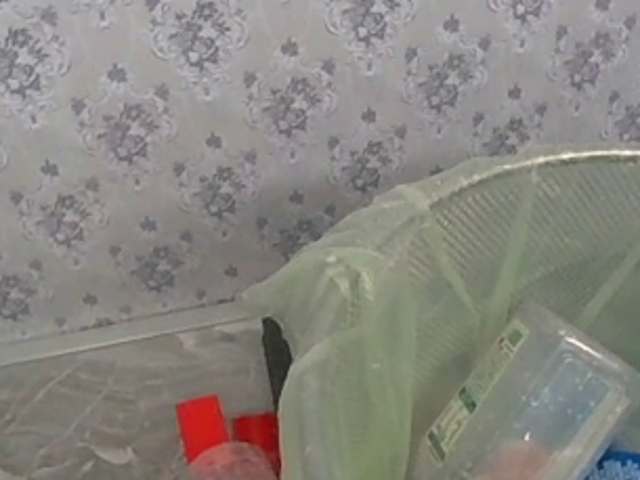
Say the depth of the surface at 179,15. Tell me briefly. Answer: In this image, the depth of the surface at 179,15 is roughly 53.0 centimetres.
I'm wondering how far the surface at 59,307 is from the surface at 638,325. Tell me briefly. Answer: The real-world distance between the surface at 638,325 and the surface at 59,307 is approximately 45.0 centimetres.
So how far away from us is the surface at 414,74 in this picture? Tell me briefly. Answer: The camera is separated from the surface at 414,74 by 60.3 centimetres.
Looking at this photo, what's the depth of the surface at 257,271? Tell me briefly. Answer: From the viewpoint of this photo, the surface at 257,271 is 68.9 centimetres away.
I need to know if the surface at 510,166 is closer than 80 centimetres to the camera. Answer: Yes
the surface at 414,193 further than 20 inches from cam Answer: No
